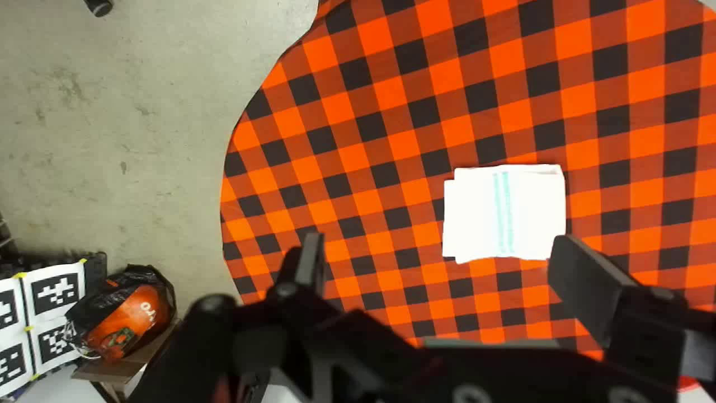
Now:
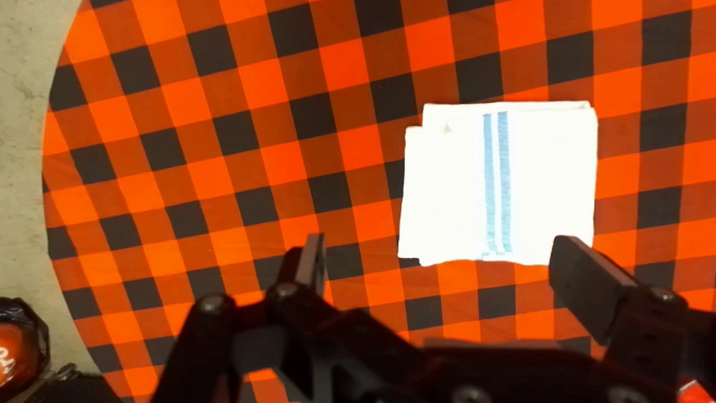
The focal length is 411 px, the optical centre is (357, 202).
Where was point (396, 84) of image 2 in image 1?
[437, 155]
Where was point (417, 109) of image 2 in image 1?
[451, 169]
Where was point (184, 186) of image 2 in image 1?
[306, 217]
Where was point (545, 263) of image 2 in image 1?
[540, 259]
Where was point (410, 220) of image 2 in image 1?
[450, 234]
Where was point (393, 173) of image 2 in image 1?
[437, 206]
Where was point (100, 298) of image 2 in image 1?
[256, 282]
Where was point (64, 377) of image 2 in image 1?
hidden
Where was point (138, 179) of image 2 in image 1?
[278, 214]
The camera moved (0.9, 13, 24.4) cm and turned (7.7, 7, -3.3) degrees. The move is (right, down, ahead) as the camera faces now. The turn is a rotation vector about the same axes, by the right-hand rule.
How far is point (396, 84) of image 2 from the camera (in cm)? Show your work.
Match in image 1: (437, 155)
Lens distortion: small
With the camera's turn undone = (437, 155) rotated by (-7.7, -7, 3.3) degrees = (386, 214)
Disparity in y = 214 - 84 = 130 px
Pixels from centre = 214 - 202 = 12 px
Depth = (focal length * move down - pixels from centre * move ahead) / disparity = (411 * 13 - 12 * 24.4) / 130 = (5343 - 292.8) / 130 = 5050.2 / 130 = 38.8 cm
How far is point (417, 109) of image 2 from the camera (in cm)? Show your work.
Match in image 1: (451, 169)
Lens distortion: small
With the camera's turn undone = (451, 169) rotated by (-7.7, -7, 3.3) degrees = (399, 228)
Disparity in y = 228 - 109 = 119 px
Pixels from centre = 228 - 202 = 26 px
Depth = (focal length * move down - pixels from centre * move ahead) / disparity = (411 * 13 - 26 * 24.4) / 119 = (5343 - 634.4) / 119 = 4708.6 / 119 = 39.6 cm
